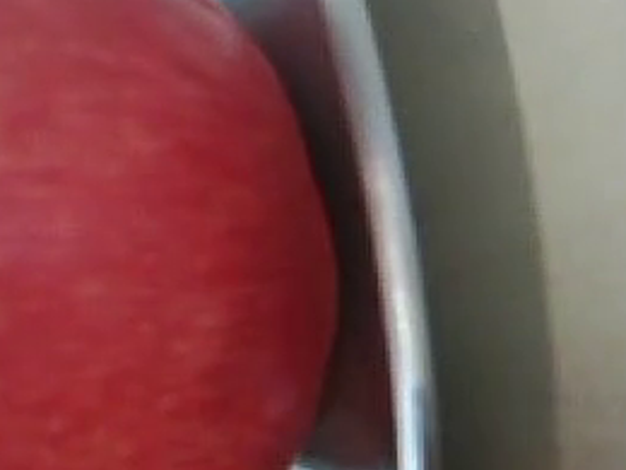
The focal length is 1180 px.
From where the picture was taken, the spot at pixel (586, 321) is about 0.110 meters away.
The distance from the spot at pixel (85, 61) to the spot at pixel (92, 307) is 0.020 meters.
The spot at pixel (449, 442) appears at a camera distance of 0.128 meters.
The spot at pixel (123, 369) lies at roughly 0.099 meters from the camera.
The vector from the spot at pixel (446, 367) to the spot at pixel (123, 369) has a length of 0.041 meters.
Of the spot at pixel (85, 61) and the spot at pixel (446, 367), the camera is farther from the spot at pixel (446, 367).
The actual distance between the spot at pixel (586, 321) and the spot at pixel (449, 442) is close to 0.026 meters.
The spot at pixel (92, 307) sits 0.098 meters from the camera.
